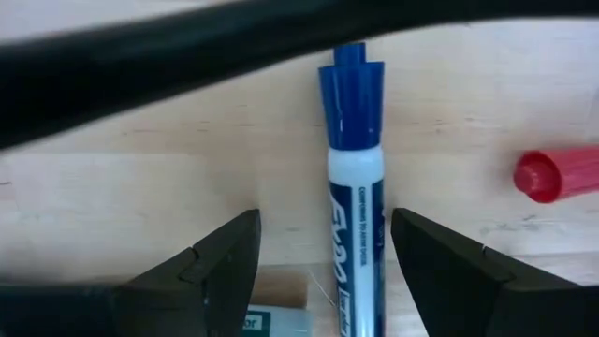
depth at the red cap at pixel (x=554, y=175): 0.10 meters.
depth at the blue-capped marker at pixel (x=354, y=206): 0.09 meters.
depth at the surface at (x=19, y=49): 0.08 meters.
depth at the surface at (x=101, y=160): 0.09 meters.
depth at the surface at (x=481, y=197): 0.11 meters.
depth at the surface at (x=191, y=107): 0.09 meters.
